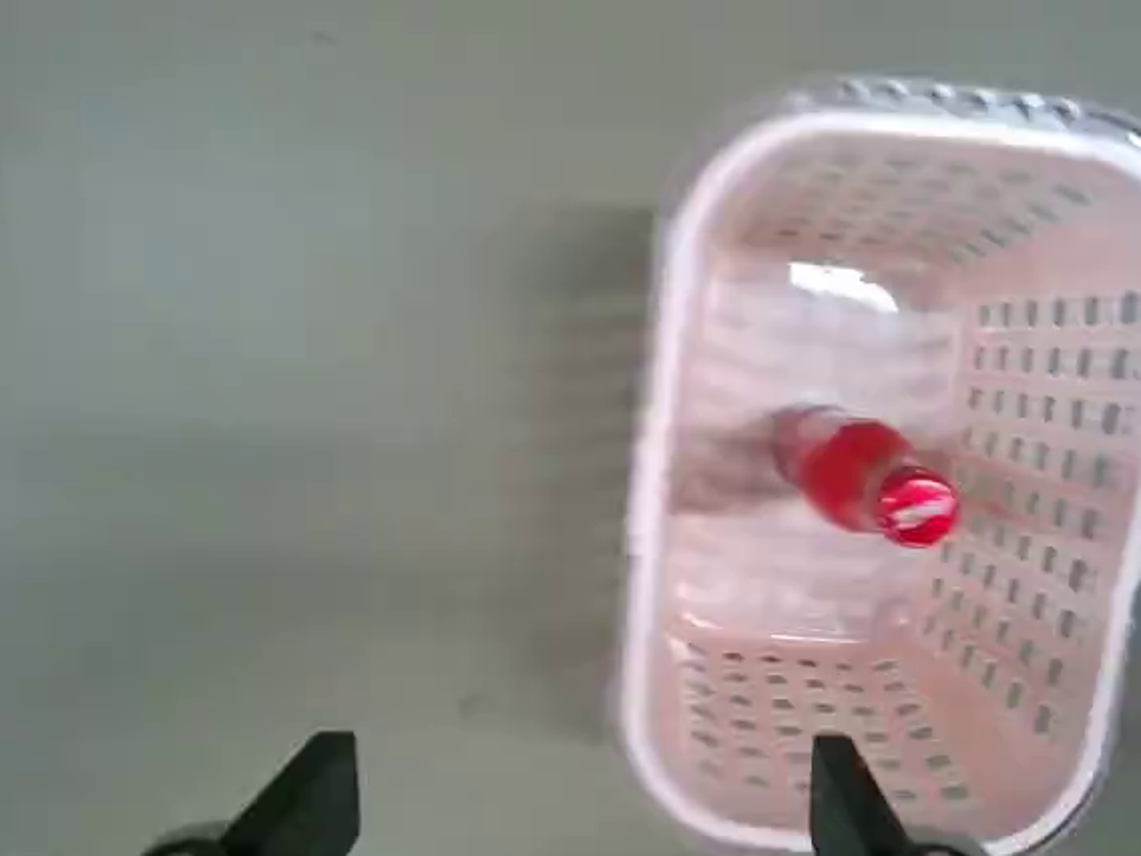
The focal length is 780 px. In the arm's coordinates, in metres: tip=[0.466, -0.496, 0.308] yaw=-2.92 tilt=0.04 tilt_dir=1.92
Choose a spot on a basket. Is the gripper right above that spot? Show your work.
Basket: pixel (651, 585)
Going straight down, the gripper lands at: (622, 489)
Error right in the picture ≈ 0.015 m
Error up in the picture ≈ -0.010 m
Picture right, in the arm's axes = (cos(yaw), sin(yaw)) = (cos(-2.92), sin(-2.92)) = (-0.976, -0.220)
Picture up, in the arm's axes = (-sin(yaw), cos(yaw)) = (0.220, -0.976)
Move = error right · picture right + error up · picture up = 0.015 · (-0.976, -0.220) + (-0.010) · (0.220, -0.976) = (-0.017, 0.006) m
Goal = tip + move = (0.466, -0.496) + (-0.017, 0.006) = (0.449, -0.490) m
Length of the move = √((-0.017)² + 0.006²) = 0.018 m
Lined up (within 0.02 m)? 0.018 < 0.02, so yes
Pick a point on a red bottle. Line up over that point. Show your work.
Red bottle: pixel (862, 473)
Going straight down, the gripper lands at: (622, 489)
Error right in the picture ≈ 0.097 m
Error up in the picture ≈ 0.032 m
Picture right, in the arm's axes = (cos(yaw), sin(yaw)) = (cos(-2.92), sin(-2.92)) = (-0.976, -0.220)
Picture up, in the arm's axes = (-sin(yaw), cos(yaw)) = (0.220, -0.976)
Move = error right · picture right + error up · picture up = 0.097 · (-0.976, -0.220) + 0.032 · (0.220, -0.976) = (-0.088, -0.053) m
Goal = tip + move = (0.466, -0.496) + (-0.088, -0.053) = (0.378, -0.549) m
Length of the move = √((-0.088)² + (-0.053)²) = 0.103 m
Lined up before the move (within 0.02 m)? 0.103 ≥ 0.02, so no
